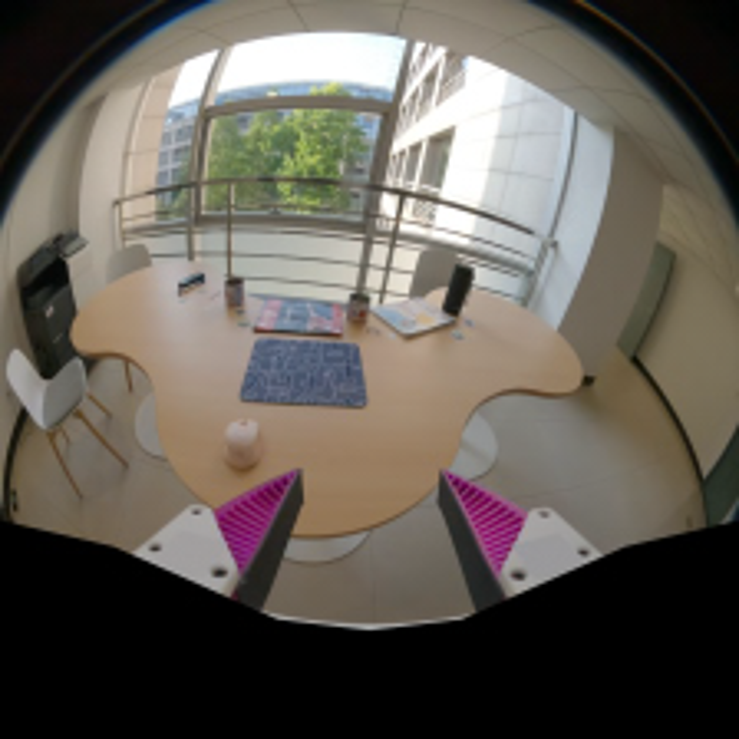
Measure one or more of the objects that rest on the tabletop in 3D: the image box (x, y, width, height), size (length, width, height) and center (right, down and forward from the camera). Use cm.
pale pink round object: [224, 419, 37, 49]; [9.8, 6.6, 4.1]; [-24.5, 14.1, 50.9] cm

